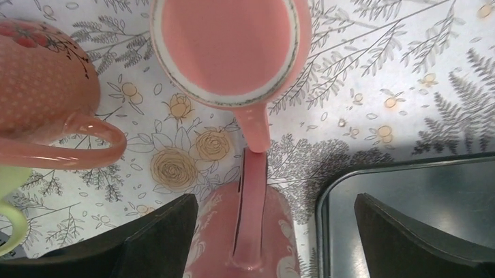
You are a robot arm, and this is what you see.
To avoid the green mug at pixel 10,176, the gripper should sidestep right.
The translation of the green mug at pixel 10,176 that puts it where the black tray at pixel 492,197 is, in camera coordinates, is 40.5 centimetres right, 2.3 centimetres down and 5.4 centimetres forward.
